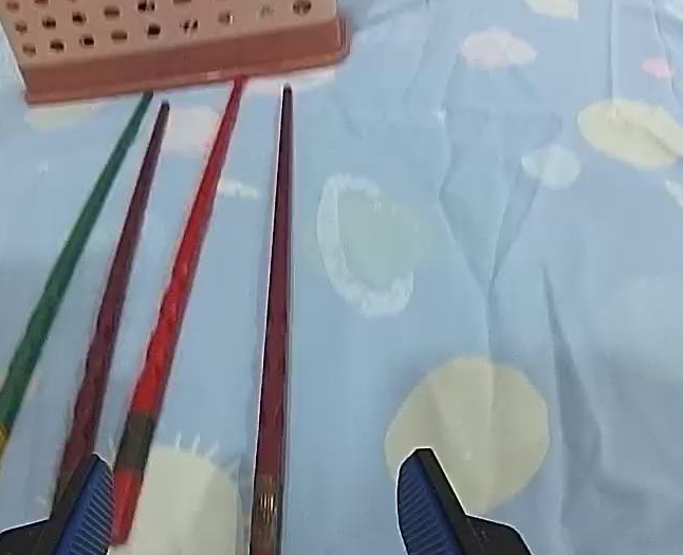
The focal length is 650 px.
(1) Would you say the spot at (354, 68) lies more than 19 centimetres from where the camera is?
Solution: Yes
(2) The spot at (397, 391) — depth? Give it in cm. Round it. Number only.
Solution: 19
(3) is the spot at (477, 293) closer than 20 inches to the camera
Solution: Yes
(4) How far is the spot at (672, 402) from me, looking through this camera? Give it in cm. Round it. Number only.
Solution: 17
